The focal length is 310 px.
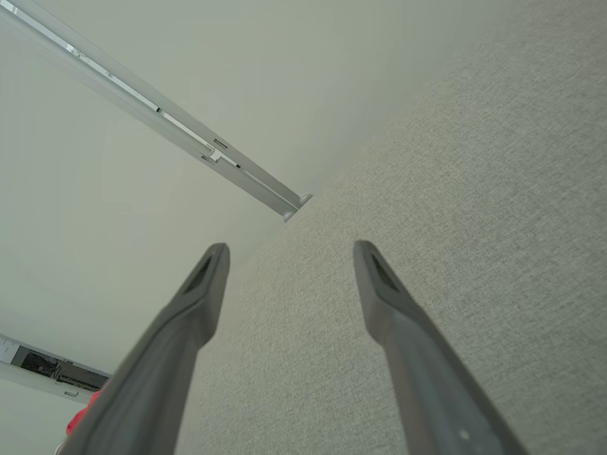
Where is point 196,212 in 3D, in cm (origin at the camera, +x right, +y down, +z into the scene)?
(-28.9, -4.0, 82.7)

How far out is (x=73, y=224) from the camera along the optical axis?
80.5cm

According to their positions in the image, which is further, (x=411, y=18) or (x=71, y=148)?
(x=71, y=148)

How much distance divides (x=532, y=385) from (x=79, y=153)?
2.902ft

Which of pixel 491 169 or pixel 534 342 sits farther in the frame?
pixel 491 169

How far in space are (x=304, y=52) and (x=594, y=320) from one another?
652mm

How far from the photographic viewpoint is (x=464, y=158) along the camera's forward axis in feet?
0.85

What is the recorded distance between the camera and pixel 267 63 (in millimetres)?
648

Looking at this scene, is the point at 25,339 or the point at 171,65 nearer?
the point at 171,65

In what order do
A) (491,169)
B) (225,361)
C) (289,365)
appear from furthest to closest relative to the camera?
1. (225,361)
2. (289,365)
3. (491,169)

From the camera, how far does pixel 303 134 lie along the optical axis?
73.8 cm

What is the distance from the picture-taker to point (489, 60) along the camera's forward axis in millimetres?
309

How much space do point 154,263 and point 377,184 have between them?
790 mm

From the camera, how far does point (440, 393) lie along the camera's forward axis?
6.3 centimetres

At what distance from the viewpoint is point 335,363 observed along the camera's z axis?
0.797ft

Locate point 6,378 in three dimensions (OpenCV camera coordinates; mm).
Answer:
(-899, 461, 855)

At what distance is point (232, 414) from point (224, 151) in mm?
582

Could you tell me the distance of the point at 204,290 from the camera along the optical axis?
84 mm

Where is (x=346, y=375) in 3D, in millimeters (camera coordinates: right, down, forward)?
(31, 107, 230)

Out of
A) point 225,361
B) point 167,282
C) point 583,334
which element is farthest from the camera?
point 167,282

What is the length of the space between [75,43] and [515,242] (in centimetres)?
78.8

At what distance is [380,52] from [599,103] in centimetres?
54.2

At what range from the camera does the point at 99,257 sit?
87.6cm
